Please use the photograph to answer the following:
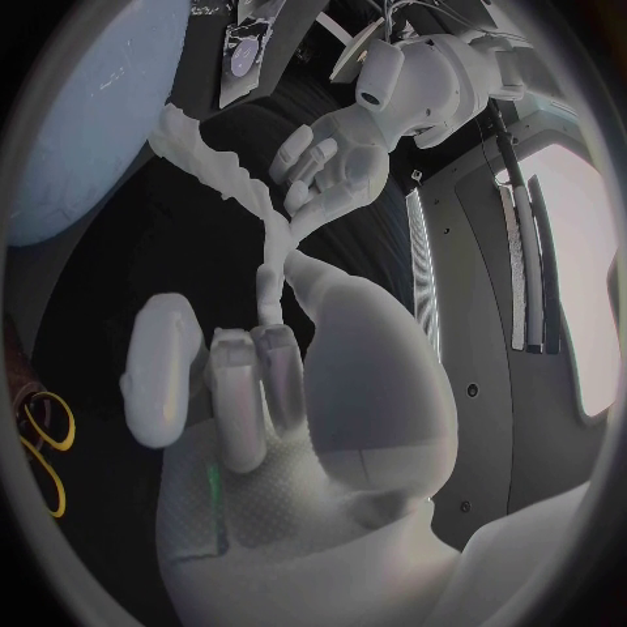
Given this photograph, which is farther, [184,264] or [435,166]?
[435,166]

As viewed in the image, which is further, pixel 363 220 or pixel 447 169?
pixel 447 169

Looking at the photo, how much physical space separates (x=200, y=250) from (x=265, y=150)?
1.842ft

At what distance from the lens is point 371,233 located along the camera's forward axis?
3.861ft

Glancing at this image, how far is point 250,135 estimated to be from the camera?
689 millimetres

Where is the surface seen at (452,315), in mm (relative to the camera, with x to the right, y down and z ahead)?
(1187, 16, 1163)

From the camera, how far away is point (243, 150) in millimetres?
654

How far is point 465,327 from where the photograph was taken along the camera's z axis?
1.04 meters

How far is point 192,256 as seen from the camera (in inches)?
18.96

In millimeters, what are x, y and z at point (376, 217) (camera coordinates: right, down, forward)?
(556, -625, 1291)

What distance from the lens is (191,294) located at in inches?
18.32

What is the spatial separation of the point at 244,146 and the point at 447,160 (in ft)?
8.87

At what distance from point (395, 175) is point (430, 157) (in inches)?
22.79

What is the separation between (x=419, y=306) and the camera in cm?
139.7

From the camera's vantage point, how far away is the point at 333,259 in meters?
0.87

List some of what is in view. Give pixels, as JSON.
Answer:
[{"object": "scissors", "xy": [67, 446]}, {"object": "sheet mask", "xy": [216, 169]}]

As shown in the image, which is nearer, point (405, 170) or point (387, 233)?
point (387, 233)

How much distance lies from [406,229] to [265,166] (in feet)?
5.50
